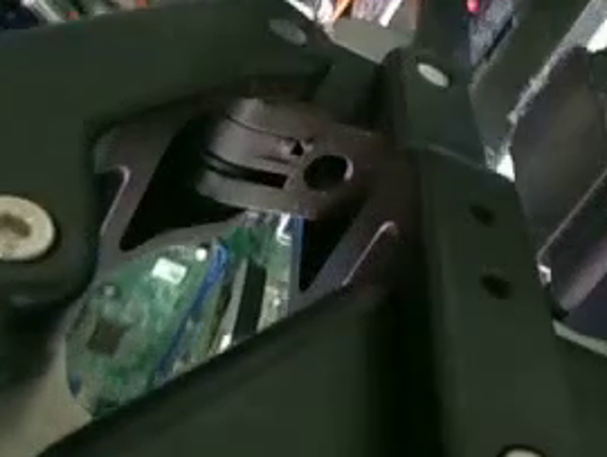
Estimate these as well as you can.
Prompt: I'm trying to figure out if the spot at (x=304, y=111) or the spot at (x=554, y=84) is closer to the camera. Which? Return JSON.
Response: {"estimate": "spot at (x=304, y=111)"}

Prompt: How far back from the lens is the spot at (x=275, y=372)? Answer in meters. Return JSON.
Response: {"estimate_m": 0.074}

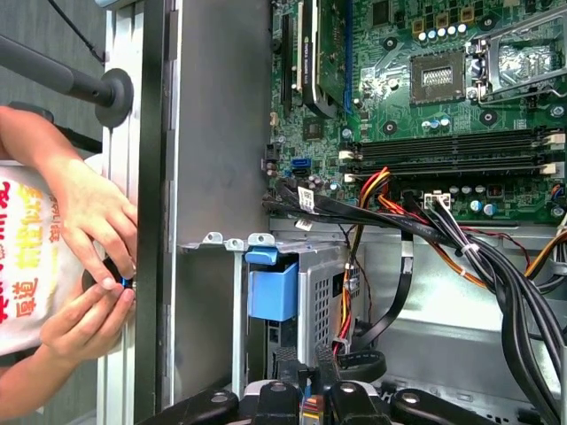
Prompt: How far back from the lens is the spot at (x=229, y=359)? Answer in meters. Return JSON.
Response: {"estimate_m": 0.298}

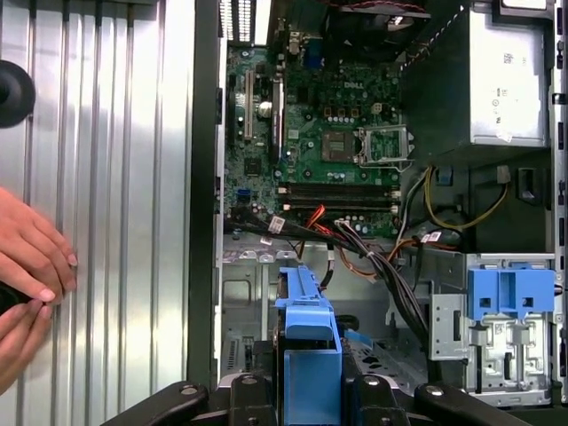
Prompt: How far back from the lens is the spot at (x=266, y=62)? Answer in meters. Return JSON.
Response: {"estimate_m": 0.455}

